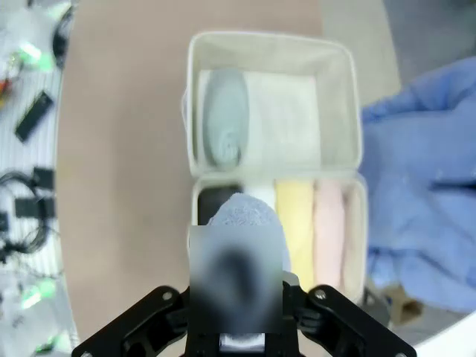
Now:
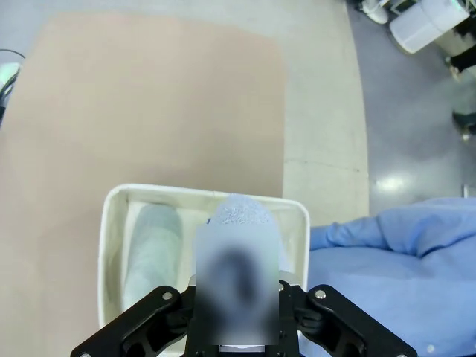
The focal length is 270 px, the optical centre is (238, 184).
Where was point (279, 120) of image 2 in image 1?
[314, 11]
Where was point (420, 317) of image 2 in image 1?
[461, 146]
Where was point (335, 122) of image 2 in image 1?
[364, 43]
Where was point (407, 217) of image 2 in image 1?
[435, 81]
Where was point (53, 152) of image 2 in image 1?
[125, 48]
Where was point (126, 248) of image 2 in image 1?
[199, 112]
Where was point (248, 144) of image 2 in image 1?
[292, 28]
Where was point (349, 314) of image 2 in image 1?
on the gripper
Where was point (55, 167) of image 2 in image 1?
[128, 59]
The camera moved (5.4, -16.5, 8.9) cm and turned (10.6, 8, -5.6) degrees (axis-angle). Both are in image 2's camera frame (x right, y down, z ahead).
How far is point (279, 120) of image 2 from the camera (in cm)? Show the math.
Match in image 1: (314, 11)
Lens distortion: too large to triangulate
Depth by eye: about 55.3 cm
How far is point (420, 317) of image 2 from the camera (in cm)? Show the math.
Match in image 1: (461, 146)
Lens distortion: too large to triangulate
Depth by eye: about 31.1 cm
